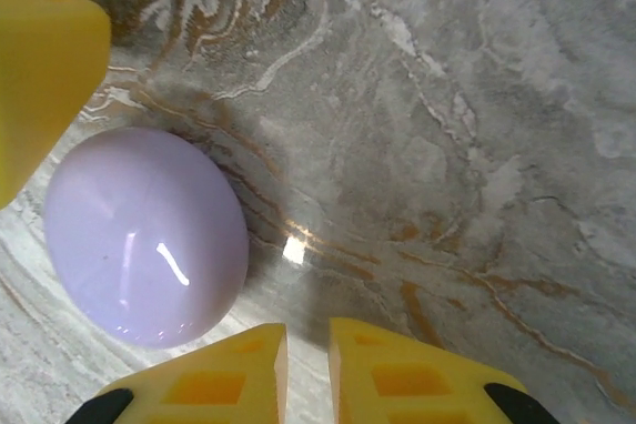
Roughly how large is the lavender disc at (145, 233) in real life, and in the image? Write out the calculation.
Actual span: about 4.7 cm
Opposite edges: (111, 130), (182, 343)
Apparent span = sqrt((182 - 111)^2 + (343 - 130)^2) = 225 px
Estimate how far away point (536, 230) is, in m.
0.074
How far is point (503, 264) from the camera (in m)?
0.078
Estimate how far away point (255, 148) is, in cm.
9.2
